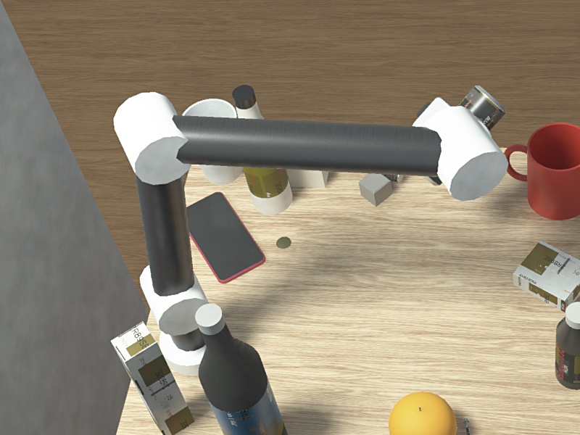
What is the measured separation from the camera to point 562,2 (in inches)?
126.81

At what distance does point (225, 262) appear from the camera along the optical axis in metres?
1.681

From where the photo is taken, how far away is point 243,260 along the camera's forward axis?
1.678 meters

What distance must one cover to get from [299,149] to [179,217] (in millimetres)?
197

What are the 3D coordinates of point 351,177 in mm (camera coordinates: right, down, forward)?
(92, -61, 1751)

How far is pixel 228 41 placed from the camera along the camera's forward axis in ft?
10.984

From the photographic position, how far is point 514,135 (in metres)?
2.955

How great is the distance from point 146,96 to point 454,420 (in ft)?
1.768

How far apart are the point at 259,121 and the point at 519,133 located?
179.9cm

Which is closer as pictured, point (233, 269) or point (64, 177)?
point (233, 269)

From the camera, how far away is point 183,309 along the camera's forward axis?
4.830 feet

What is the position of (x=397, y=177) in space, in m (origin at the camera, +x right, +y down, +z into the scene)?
(0.158, -0.058, 1.709)

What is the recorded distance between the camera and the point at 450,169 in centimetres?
122.4

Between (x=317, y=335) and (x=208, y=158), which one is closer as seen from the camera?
(x=208, y=158)

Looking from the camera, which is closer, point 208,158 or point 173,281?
point 208,158

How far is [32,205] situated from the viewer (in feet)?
5.900

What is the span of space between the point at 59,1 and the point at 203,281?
7.018 ft
